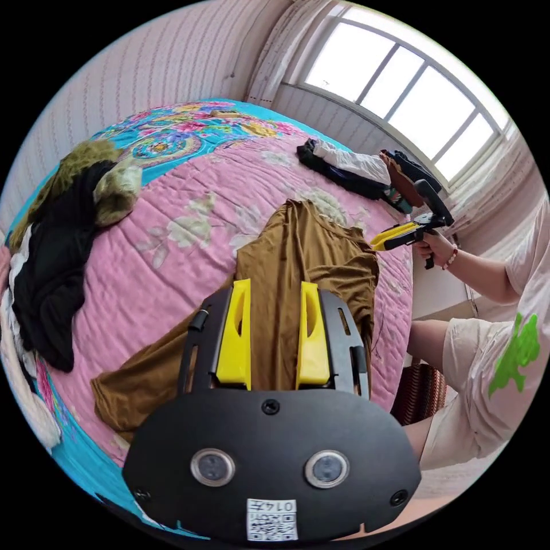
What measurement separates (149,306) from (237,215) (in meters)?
0.257

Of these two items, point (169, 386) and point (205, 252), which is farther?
point (205, 252)

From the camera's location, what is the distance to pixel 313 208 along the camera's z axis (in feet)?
1.388

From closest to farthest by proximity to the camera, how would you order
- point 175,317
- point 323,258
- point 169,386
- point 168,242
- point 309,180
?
point 169,386 < point 175,317 < point 168,242 < point 323,258 < point 309,180

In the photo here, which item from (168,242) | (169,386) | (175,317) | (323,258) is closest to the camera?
(169,386)

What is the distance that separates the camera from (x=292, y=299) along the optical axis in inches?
11.40

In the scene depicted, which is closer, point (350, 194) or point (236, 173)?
point (236, 173)

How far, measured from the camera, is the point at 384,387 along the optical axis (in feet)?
0.899

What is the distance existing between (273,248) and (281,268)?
0.144ft

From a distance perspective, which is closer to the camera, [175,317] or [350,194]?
[175,317]

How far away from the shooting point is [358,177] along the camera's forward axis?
1.767 feet

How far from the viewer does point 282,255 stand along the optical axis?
319 mm

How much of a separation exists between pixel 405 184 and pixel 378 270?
0.625 metres

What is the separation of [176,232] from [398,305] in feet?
1.954

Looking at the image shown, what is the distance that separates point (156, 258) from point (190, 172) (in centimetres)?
28.6

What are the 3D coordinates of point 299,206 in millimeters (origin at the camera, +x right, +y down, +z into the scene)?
(62, -200, 407)

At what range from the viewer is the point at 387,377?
0.941 ft

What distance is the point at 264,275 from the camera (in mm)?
280

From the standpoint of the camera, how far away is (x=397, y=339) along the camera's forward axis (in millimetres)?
339

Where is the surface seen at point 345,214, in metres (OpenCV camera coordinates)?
(0.225, -0.216, 0.475)

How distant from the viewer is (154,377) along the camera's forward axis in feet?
0.521

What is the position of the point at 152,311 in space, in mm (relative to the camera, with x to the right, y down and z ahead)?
(-198, 49, 209)

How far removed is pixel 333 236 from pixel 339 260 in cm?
7.8
